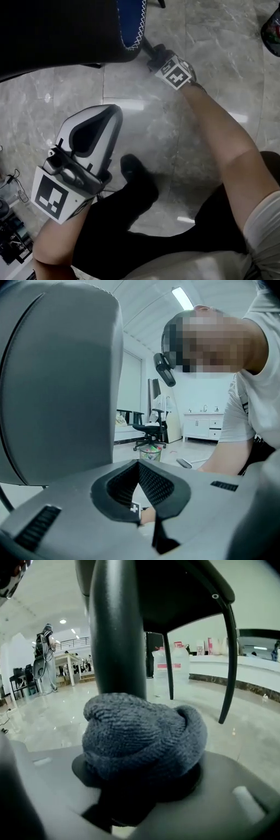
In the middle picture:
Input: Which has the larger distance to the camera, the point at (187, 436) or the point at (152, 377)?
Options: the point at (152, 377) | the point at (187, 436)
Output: the point at (152, 377)
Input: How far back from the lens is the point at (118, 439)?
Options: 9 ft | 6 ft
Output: 6 ft
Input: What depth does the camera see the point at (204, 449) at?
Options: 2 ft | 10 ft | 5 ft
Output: 5 ft
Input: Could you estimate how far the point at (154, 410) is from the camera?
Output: 4 ft.
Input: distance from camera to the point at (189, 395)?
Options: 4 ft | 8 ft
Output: 8 ft
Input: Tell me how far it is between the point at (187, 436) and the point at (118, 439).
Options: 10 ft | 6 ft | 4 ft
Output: 6 ft
